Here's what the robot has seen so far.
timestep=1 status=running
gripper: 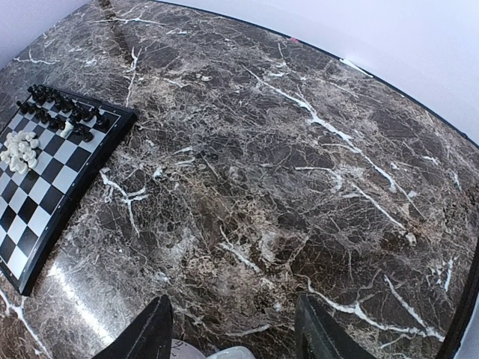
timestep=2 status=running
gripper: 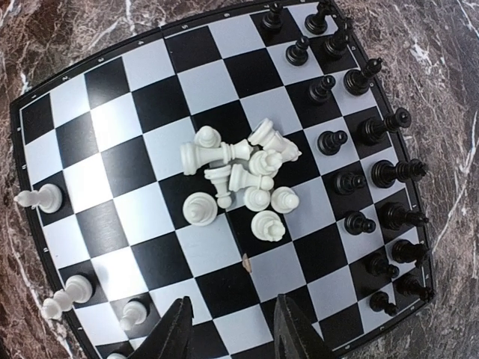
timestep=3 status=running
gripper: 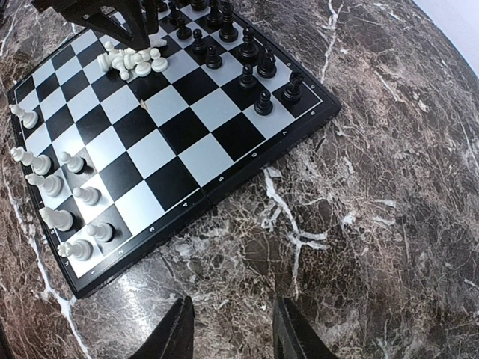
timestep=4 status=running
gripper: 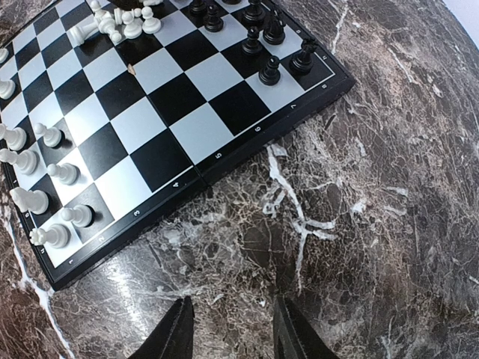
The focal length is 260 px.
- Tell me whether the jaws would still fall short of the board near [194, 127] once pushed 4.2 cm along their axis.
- yes
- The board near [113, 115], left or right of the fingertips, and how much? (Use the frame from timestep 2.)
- left: 7.9 cm
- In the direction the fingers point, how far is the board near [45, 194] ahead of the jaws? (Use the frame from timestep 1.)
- 17.4 cm
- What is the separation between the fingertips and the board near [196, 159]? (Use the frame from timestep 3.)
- 12.8 cm
